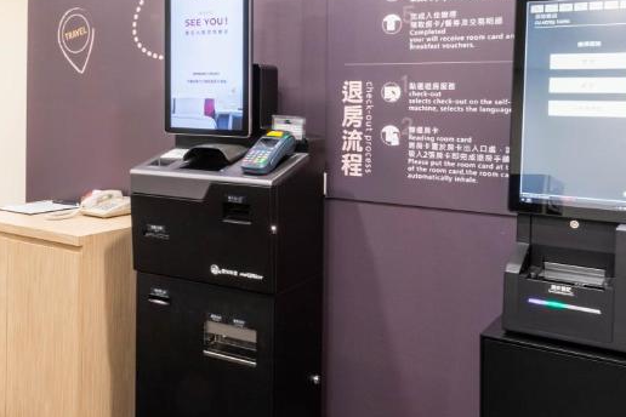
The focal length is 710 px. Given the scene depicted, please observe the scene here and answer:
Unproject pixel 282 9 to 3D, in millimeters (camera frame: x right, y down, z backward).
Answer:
(-110, -746, -2735)

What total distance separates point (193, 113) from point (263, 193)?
1.90 feet

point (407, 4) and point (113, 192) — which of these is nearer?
point (407, 4)

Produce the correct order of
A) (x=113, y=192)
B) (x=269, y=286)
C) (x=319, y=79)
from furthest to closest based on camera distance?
(x=113, y=192), (x=319, y=79), (x=269, y=286)

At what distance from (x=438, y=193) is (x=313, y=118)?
583 millimetres

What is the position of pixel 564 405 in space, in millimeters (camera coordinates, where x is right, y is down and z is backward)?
(604, 473, -1656)

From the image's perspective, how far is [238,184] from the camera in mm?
2257

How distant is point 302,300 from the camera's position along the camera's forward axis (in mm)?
2438

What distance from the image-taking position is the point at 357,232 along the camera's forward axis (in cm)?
258

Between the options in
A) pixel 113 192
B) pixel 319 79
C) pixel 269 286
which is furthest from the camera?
pixel 113 192

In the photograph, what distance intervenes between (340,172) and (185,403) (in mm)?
973

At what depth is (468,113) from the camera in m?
2.30

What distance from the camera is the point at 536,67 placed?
1773 millimetres

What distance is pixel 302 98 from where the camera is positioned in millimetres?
2700

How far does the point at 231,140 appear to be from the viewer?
8.57 ft

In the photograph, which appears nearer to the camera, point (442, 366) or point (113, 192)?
point (442, 366)

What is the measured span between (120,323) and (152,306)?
0.35m

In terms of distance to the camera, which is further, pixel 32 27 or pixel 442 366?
pixel 32 27

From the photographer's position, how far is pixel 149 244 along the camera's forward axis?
2.49 m

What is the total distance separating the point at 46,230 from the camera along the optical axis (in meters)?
2.69

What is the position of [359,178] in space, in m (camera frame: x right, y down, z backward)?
(0.17, -0.10, -2.57)

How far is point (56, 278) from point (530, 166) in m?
1.77

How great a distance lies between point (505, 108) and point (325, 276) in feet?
2.98
